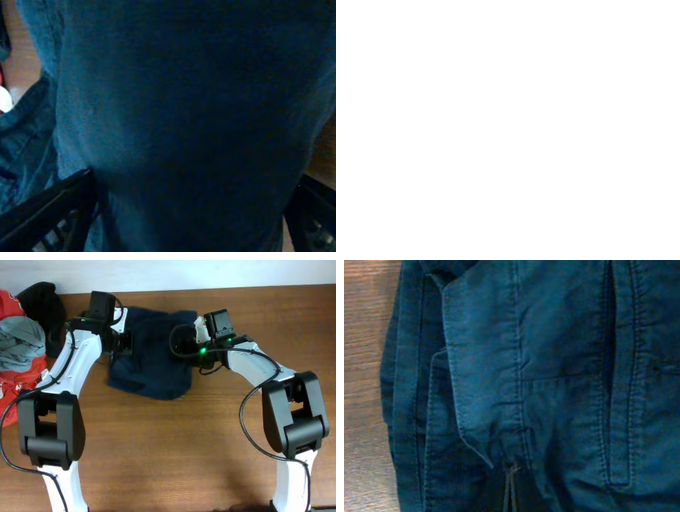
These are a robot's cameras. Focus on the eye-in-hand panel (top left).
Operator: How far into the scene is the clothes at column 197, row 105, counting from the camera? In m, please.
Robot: roughly 0.078 metres
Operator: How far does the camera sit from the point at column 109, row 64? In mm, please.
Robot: roughly 89 millimetres
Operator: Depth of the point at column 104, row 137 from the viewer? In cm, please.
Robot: roughly 9.2 centimetres
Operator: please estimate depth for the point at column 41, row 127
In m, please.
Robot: roughly 0.185 metres
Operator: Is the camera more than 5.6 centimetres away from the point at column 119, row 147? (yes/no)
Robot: yes
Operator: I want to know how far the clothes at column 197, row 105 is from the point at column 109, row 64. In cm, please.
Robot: roughly 3.8 centimetres
